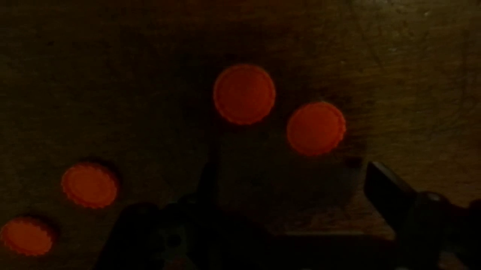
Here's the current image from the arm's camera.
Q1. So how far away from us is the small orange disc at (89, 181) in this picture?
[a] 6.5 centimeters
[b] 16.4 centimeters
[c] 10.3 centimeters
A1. b

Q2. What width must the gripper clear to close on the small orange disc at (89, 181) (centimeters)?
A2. 3.2 centimeters

